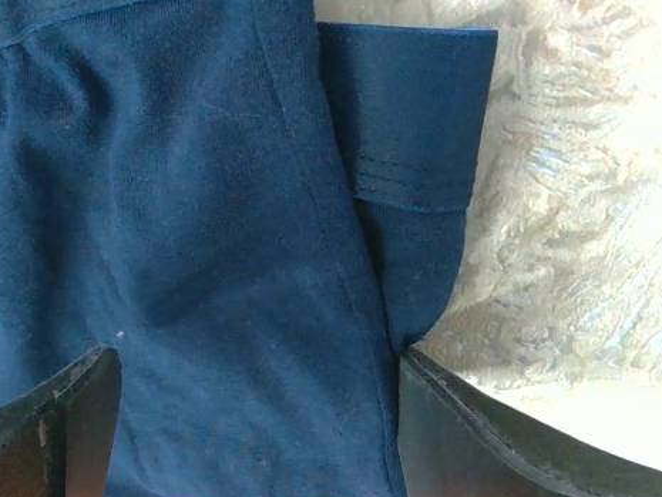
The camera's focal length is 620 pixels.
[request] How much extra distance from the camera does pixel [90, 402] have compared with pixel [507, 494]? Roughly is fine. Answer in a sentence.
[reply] Along the optical axis, pixel [90, 402] is offset behind pixel [507, 494] by 3 centimetres.
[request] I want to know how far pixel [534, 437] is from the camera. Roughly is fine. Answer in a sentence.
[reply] Pixel [534, 437] sits 9 centimetres from the camera.
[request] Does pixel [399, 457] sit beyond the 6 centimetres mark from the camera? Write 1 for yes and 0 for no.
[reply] 1
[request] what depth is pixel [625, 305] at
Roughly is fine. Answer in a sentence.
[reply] From the lens, pixel [625, 305] is about 13 centimetres away.
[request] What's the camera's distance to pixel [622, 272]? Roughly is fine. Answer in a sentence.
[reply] The z-distance from the camera to pixel [622, 272] is 13 centimetres.
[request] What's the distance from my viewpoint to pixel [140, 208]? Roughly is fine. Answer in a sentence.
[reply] The range from the camera to pixel [140, 208] is 13 centimetres.
